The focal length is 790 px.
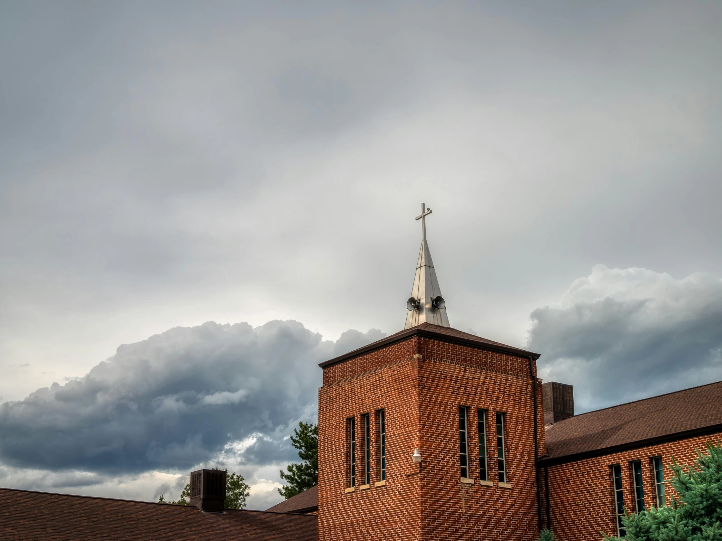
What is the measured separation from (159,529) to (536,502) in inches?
522

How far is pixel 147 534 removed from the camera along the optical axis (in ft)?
90.5

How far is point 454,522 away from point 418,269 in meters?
12.1

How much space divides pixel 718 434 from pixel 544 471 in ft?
20.7

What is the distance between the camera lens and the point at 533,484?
26263mm

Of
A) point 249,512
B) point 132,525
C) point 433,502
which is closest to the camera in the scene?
point 433,502

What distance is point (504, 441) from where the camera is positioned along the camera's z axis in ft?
85.5

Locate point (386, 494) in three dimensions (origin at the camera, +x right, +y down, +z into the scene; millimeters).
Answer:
(802, 6967, 24664)

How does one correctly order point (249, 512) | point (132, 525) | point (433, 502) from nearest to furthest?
point (433, 502) → point (132, 525) → point (249, 512)

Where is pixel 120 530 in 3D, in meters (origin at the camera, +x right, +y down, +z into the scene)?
(-8.23, 8.92, 27.33)

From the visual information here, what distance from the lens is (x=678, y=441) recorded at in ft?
74.9

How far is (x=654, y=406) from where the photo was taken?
2718 centimetres

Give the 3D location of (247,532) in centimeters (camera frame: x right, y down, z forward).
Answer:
(-435, 1001, 3040)

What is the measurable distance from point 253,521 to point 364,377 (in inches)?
374

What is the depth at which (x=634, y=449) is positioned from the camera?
24069 mm

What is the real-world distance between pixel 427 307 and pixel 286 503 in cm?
1506

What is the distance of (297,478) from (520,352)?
111ft

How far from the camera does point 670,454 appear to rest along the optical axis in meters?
22.9

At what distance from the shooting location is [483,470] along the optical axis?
25309mm

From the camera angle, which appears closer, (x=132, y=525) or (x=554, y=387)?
(x=132, y=525)

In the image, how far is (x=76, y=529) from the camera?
26.2 meters

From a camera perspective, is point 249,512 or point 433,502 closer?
point 433,502

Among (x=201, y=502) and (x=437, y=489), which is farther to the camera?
(x=201, y=502)
